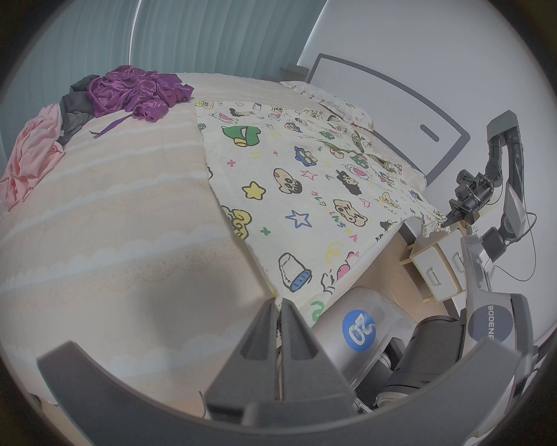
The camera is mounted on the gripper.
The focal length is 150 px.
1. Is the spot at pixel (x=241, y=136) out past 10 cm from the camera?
yes
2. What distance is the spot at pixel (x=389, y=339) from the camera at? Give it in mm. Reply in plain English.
Measured from the camera, the spot at pixel (x=389, y=339) is 264 mm away.
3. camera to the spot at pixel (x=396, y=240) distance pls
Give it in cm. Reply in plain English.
The spot at pixel (x=396, y=240) sits 98.0 cm from the camera.
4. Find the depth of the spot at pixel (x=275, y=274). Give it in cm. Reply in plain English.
The camera is separated from the spot at pixel (x=275, y=274) by 10.1 cm.
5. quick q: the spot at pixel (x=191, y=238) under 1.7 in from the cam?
no
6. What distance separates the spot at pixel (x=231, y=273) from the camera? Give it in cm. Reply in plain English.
The range from the camera to the spot at pixel (x=231, y=273) is 10.2 cm.
